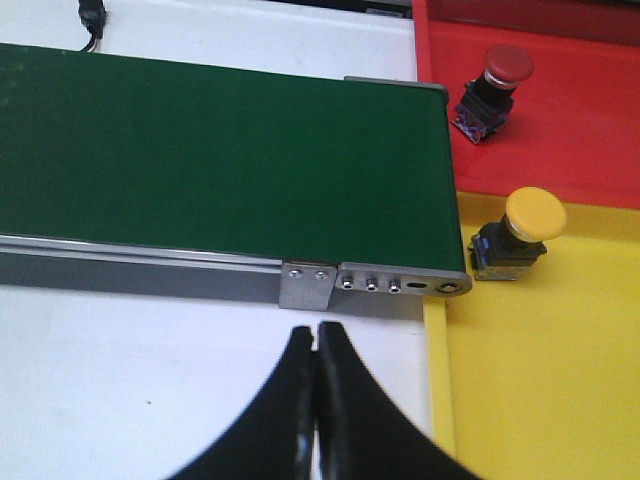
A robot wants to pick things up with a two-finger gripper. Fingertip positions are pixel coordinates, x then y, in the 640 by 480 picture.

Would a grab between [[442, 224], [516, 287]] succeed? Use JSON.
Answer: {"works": false, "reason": "slips"}

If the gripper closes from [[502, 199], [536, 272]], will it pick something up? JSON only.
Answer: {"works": true}

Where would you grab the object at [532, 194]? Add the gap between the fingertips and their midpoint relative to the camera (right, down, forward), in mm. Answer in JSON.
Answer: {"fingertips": [[479, 207], [556, 264]], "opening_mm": 61, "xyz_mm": [135, 5, 332]}

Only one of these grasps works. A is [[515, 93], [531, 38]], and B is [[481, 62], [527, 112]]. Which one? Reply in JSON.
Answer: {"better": "B", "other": "finger_hits_object"}

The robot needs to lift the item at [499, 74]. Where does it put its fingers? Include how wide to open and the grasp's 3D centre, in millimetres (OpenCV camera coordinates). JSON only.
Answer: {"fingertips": [[461, 74], [530, 103]], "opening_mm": 59, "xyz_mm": [145, -113, 400]}

